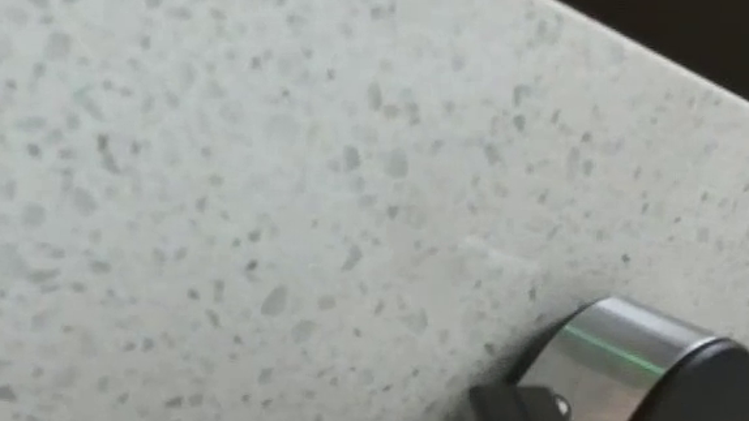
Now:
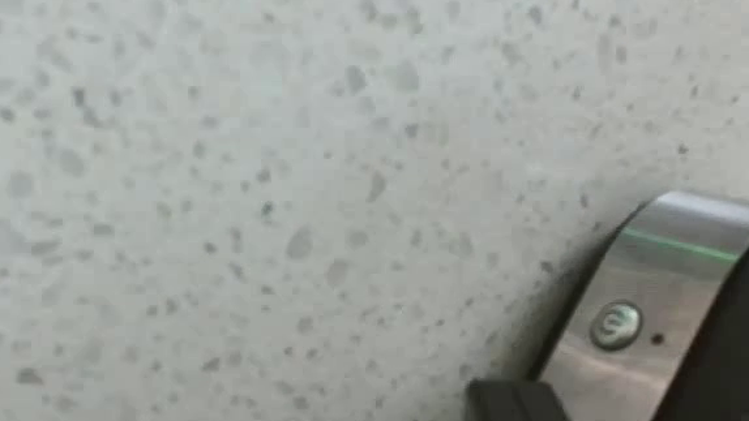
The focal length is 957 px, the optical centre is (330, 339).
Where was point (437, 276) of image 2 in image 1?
[391, 346]
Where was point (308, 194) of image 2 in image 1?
[291, 257]
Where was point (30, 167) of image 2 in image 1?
[45, 201]
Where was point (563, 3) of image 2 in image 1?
[544, 115]
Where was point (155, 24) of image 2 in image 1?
[184, 85]
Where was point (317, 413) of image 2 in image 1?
out of view
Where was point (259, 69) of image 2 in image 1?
[268, 139]
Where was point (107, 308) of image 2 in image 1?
[90, 339]
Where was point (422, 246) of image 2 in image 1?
[383, 317]
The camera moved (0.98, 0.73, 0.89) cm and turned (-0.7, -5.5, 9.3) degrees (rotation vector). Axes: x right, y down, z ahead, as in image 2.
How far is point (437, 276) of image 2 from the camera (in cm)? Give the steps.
Same point in image 1: (391, 346)
Lens distortion: small
With the camera's turn undone = (391, 346) rotated by (0.7, 5.5, -9.3) degrees = (483, 317)
Shift in x = 483 - 437 = 46 px
Pixels from centre = 483 - 330 = 153 px
Depth = (focal length * move right - pixels from centre * move ahead) / shift = (957 * 0.98 - 153 * 0.89) / 46 = (937.86 - 136.17) / 46 = 801.69 / 46 = 17.4 cm
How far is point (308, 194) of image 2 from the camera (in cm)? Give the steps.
Same point in image 1: (291, 257)
Lens distortion: small
With the camera's turn undone = (291, 257) rotated by (0.7, 5.5, -9.3) degrees = (369, 245)
Shift in x = 369 - 308 = 61 px
Pixels from centre = 369 - 330 = 39 px
Depth = (focal length * move right - pixels from centre * move ahead) / shift = (957 * 0.98 - 39 * 0.89) / 61 = (937.86 - 34.71) / 61 = 903.15 / 61 = 14.8 cm
